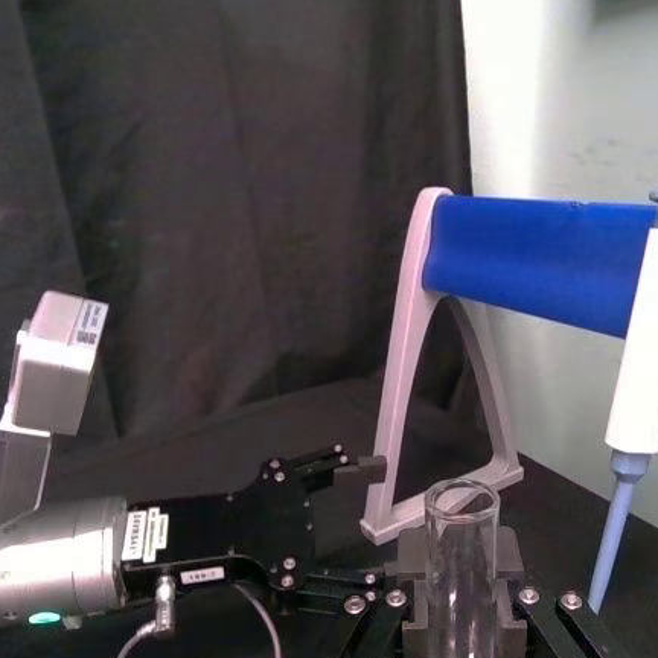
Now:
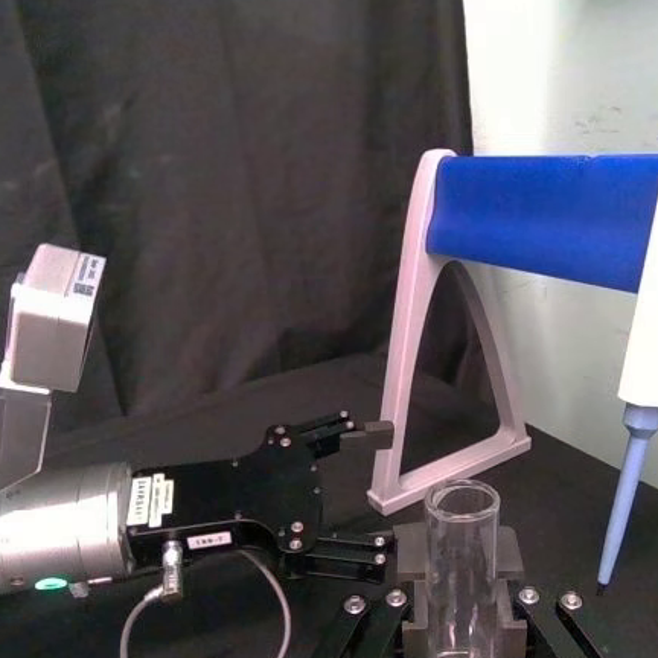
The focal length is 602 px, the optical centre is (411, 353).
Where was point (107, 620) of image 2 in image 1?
[98, 651]
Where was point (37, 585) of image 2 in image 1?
[30, 619]
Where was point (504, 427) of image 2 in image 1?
[497, 457]
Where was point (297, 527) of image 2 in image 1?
[289, 564]
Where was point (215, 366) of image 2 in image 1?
[212, 389]
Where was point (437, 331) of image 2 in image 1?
[433, 356]
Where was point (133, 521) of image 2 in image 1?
[127, 556]
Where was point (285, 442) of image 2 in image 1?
[279, 476]
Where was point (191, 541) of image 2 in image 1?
[184, 576]
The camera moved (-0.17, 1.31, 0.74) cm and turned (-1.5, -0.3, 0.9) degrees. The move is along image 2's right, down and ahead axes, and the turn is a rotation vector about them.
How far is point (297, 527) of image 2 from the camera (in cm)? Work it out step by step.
Same point in image 1: (289, 564)
Lens distortion: small
Without the rotation = (289, 564) rotated by (1.5, 0.3, -0.9) degrees = (297, 548)
Shift in y = 548 - 527 = 21 px
Pixels from centre = 548 - 353 = 195 px
Depth = (focal length * move down - pixels from centre * move ahead) / shift = (602 * 1.31 - 195 * 0.74) / 21 = (788.62 - 144.3) / 21 = 644.32 / 21 = 30.7 cm
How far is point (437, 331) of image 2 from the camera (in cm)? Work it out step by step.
Same point in image 1: (433, 356)
Lens distortion: small
Without the rotation = (433, 356) rotated by (1.5, 0.3, -0.9) degrees = (436, 340)
Shift in y = 340 - 331 = 9 px, too small to triangulate
Depth by eye ≈ 89.9 cm
